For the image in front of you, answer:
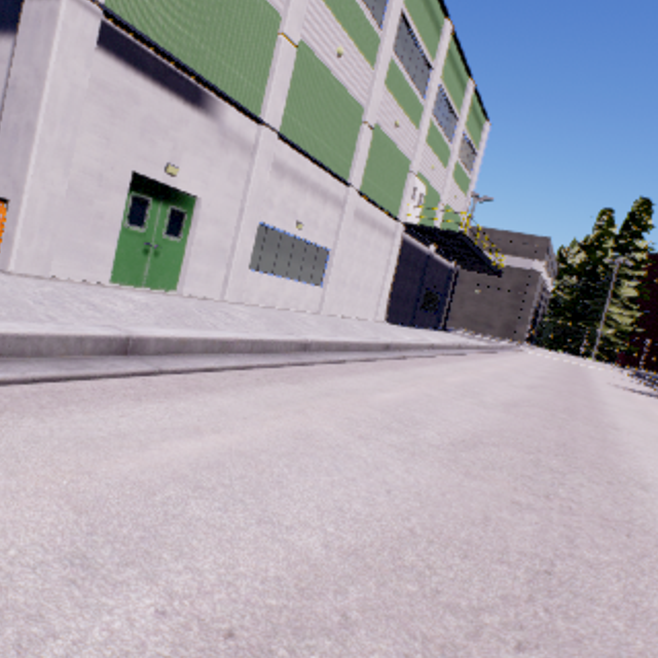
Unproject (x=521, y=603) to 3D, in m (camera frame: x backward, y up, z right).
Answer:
(-2.81, -1.10, 0.75)

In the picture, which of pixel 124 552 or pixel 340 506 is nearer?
pixel 124 552

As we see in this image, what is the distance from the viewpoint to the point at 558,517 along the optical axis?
14.3 ft

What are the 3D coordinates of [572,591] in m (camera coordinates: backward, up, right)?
(-3.12, -1.15, 1.04)

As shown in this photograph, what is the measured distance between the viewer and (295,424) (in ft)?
16.8

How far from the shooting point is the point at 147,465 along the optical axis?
10.6ft

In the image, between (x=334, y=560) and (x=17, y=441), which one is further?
(x=17, y=441)

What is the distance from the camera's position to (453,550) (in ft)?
10.6

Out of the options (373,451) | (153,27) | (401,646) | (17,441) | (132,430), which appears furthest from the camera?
(153,27)

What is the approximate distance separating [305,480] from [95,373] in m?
2.09

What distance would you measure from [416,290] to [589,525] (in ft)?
121

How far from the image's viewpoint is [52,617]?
5.76 ft

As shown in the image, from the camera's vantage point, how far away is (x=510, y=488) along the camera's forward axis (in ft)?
15.8

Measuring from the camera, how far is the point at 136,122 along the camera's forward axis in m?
13.4

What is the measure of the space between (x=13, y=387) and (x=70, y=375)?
0.59m

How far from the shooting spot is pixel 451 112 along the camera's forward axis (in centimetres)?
3891

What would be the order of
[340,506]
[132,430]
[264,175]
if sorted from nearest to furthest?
[340,506], [132,430], [264,175]

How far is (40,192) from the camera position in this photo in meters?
11.1

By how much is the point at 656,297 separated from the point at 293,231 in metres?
60.2

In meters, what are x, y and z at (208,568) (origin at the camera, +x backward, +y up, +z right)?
(-2.32, -0.85, -0.44)

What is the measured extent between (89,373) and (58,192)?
7917 millimetres

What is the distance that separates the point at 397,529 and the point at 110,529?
4.84 feet

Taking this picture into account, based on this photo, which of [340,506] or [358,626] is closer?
[358,626]
